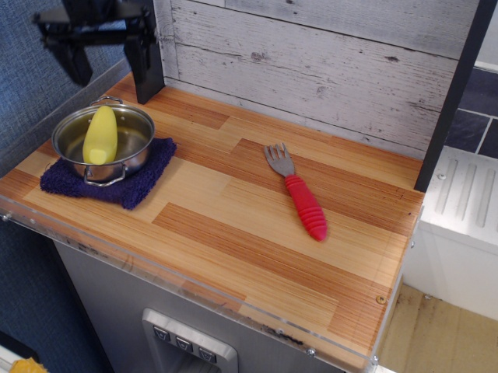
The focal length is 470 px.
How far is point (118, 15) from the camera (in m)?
0.388
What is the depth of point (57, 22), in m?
0.390
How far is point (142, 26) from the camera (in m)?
0.404
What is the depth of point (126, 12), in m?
0.390
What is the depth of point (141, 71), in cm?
41.8
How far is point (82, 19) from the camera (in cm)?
38.4
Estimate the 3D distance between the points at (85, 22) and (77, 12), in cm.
0.9
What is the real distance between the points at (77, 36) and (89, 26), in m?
0.026
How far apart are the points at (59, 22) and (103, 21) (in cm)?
3.8
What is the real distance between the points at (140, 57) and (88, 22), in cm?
4.9
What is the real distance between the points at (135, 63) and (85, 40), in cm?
4.6
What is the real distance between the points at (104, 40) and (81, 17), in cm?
2.9
